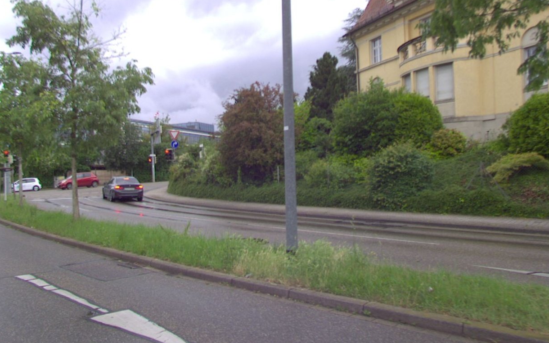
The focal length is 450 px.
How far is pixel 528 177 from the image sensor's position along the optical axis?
50.7ft

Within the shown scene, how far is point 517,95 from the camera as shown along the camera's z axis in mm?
20942

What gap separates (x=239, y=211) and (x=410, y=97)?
8833 mm

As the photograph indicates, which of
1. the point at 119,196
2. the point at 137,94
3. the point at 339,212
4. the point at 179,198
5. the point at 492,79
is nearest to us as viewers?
the point at 137,94

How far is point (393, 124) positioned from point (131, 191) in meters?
14.7

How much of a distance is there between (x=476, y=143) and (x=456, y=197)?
480 cm

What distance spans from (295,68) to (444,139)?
46.0 ft

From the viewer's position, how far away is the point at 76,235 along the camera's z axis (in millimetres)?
10130

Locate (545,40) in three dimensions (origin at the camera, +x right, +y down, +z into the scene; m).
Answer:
(3.26, -1.53, 5.66)

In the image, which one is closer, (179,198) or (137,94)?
(137,94)

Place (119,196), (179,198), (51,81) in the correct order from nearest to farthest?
(51,81)
(119,196)
(179,198)

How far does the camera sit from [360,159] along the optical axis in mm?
21168

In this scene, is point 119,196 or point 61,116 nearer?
point 61,116

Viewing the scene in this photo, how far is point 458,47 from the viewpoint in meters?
5.11

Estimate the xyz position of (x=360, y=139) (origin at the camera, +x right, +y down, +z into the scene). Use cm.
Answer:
(391, -145, 2100)

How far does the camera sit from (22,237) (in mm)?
11064

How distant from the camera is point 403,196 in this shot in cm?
1626

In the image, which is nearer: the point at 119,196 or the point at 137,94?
the point at 137,94

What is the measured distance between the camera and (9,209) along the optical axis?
58.8ft

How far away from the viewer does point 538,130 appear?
51.9 feet

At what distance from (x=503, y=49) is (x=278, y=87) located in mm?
17627

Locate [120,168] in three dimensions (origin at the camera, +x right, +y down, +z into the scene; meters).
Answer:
(-19.89, -0.34, 56.72)

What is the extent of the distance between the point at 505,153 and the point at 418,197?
3.79 metres
